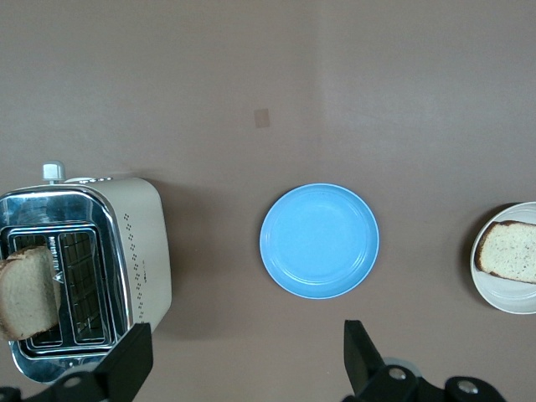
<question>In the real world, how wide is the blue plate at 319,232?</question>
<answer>20.0 cm or so.</answer>
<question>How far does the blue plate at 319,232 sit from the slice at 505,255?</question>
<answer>Somewhere around 32.2 cm.</answer>
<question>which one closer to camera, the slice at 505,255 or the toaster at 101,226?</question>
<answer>The toaster is in front.</answer>
